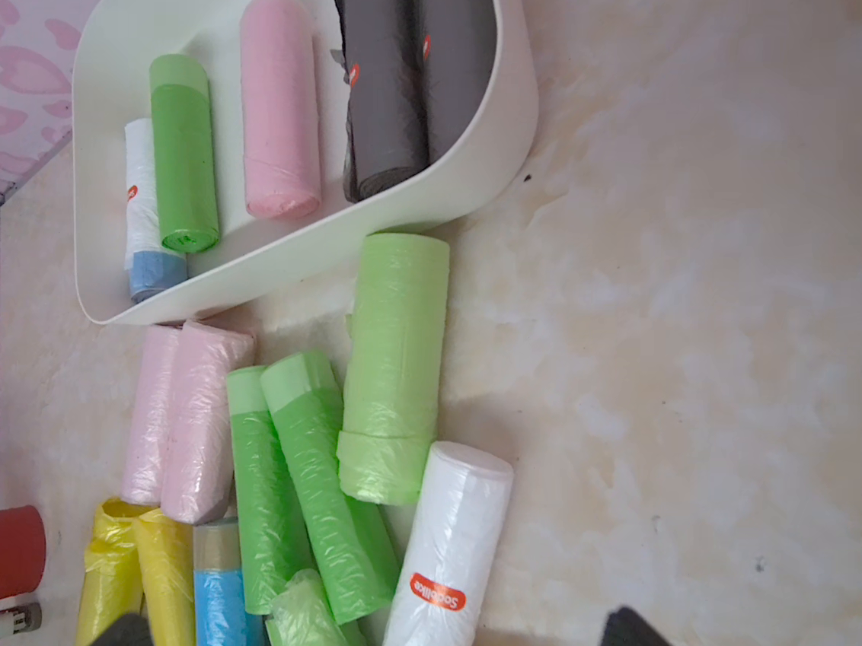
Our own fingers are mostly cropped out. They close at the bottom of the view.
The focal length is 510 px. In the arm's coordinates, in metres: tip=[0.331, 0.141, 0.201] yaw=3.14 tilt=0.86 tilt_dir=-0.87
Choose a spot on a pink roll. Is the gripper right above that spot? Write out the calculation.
Pink roll: pixel (279, 80)
Spot straight below the gripper: (606, 518)
Offset right in the image ~ -0.169 m
Offset up in the image ~ 0.249 m
Image right, in the arm's axes = (cos(yaw), sin(yaw)) = (cos(3.14), sin(3.14)) = (-1.000, 0.002)
Image up, in the arm's axes = (-sin(yaw), cos(yaw)) = (-0.002, -1.000)
Move = offset right * image right + offset up * image up = -0.169 * (-1.000, 0.002) + 0.249 * (-0.002, -1.000) = (0.169, -0.249) m
Goal = tip + move = (0.331, 0.141) + (0.169, -0.249) = (0.500, -0.108) m
Distance to move = sqrt(0.169**2 + (-0.249)**2) = 0.301 m
Lined up (within 0.02 m)? 0.301 >= 0.02, so no
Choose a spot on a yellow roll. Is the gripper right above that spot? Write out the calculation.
Yellow roll: pixel (162, 536)
Spot straight below the gripper: (606, 518)
Offset right in the image ~ -0.301 m
Offset up in the image ~ -0.035 m
Image right, in the arm's axes = (cos(yaw), sin(yaw)) = (cos(3.14), sin(3.14)) = (-1.000, 0.002)
Image up, in the arm's axes = (-sin(yaw), cos(yaw)) = (-0.002, -1.000)
Move = offset right * image right + offset up * image up = -0.301 * (-1.000, 0.002) + (-0.035) * (-0.002, -1.000) = (0.301, 0.034) m
Goal = tip + move = (0.331, 0.141) + (0.301, 0.034) = (0.632, 0.175) m
Distance to move = sqrt(0.301**2 + 0.034**2) = 0.303 m
Lined up (within 0.02 m)? 0.303 >= 0.02, so no
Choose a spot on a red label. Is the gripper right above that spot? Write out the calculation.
Red label: pixel (436, 593)
Spot straight below the gripper: (606, 518)
Offset right in the image ~ -0.070 m
Offset up in the image ~ -0.035 m
Image right, in the arm's axes = (cos(yaw), sin(yaw)) = (cos(3.14), sin(3.14)) = (-1.000, 0.002)
Image up, in the arm's axes = (-sin(yaw), cos(yaw)) = (-0.002, -1.000)
Move = offset right * image right + offset up * image up = -0.070 * (-1.000, 0.002) + (-0.035) * (-0.002, -1.000) = (0.070, 0.035) m
Goal = tip + move = (0.331, 0.141) + (0.070, 0.035) = (0.401, 0.176) m
Distance to move = sqrt(0.070**2 + 0.035**2) = 0.078 m
Lined up (within 0.02 m)? 0.078 >= 0.02, so no
